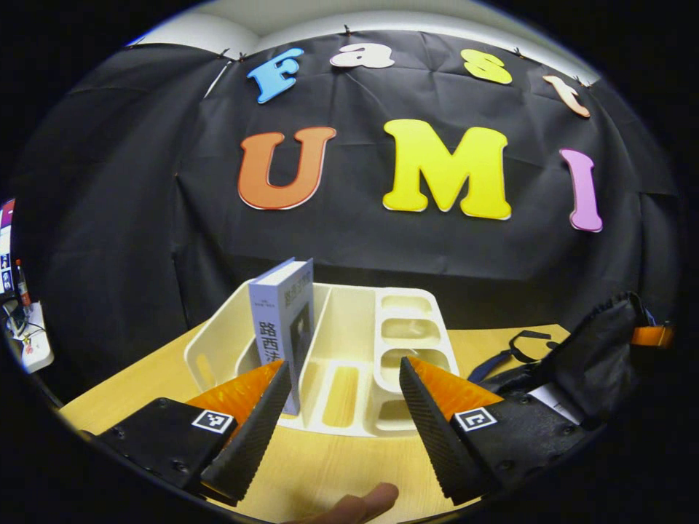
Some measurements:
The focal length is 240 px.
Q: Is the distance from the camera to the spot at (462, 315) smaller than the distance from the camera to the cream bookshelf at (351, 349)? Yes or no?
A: No
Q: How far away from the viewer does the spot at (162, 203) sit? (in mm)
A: Approximately 571 mm
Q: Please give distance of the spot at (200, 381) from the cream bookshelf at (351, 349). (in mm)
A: Approximately 274 mm
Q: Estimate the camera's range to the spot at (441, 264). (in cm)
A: Approximately 54.1 cm
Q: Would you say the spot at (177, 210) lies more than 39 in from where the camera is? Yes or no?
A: No
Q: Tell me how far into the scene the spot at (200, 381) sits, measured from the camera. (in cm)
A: Approximately 22.0 cm
